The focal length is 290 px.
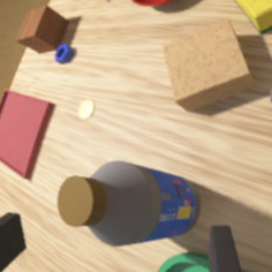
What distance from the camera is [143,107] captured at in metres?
0.31

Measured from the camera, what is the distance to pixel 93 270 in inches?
11.86

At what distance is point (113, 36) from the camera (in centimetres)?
36.9

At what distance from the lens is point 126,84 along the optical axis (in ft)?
1.10

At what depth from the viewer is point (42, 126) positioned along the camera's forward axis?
15.50 inches
